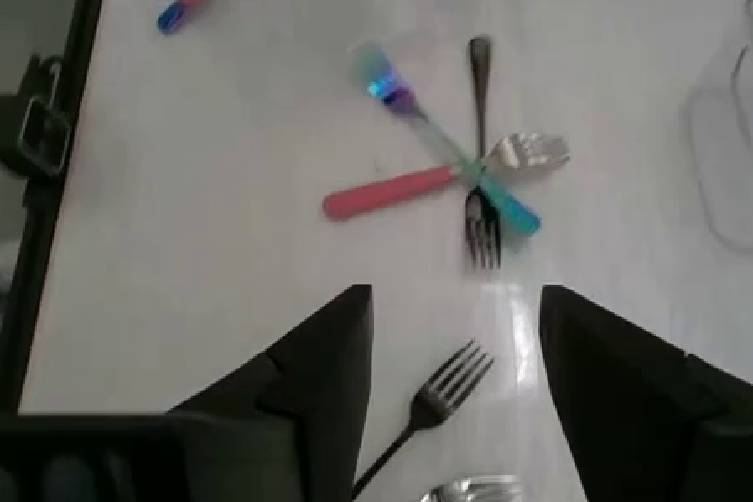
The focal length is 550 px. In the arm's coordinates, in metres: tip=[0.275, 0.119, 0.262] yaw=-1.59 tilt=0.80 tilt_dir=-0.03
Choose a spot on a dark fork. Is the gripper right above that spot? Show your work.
Dark fork: at (426, 398)
Where the gripper would land: (420, 420)
Gap right in the image ≈ 0.004 m
Gap up in the image ≈ 0.013 m
Image right, in the arm's axes = (cos(yaw), sin(yaw)) = (cos(-1.59), sin(-1.59)) = (-0.019, -1.000)
Image up, in the arm's axes = (-sin(yaw), cos(yaw)) = (1.000, -0.019)
Move = gap right × image right + gap up × image up = 0.004 × (-0.019, -1.000) + 0.013 × (1.000, -0.019) = (0.013, -0.004) m
Goal = tip + move = (0.275, 0.119) + (0.013, -0.004) = (0.288, 0.115) m
Distance to move = √(0.013² + (-0.004)²) = 0.014 m
Lined up (within 0.02 m)? 0.014 < 0.02, so yes
